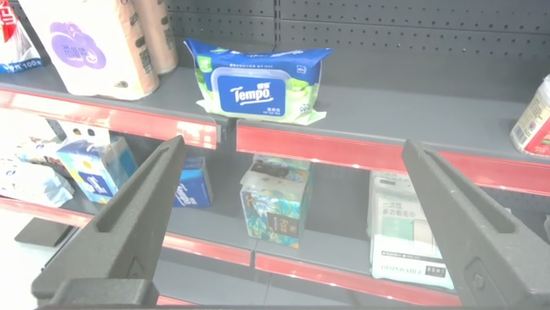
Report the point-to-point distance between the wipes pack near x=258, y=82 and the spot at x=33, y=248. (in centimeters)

273.0 cm

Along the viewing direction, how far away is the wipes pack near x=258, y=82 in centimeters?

37.8 cm

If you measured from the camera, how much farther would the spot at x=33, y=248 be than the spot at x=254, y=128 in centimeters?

181.6 cm

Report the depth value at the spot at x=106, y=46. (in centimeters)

41.9 cm

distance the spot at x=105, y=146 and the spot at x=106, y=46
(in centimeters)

40.3 cm

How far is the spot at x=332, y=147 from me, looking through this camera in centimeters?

39.9 cm

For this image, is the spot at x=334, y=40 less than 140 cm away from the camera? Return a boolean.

True

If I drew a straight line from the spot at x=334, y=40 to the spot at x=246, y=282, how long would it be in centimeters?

72.6 cm

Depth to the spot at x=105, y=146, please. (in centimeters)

74.6 cm

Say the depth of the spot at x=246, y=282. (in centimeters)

88.4 cm

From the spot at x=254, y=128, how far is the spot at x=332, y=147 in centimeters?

11.5 cm

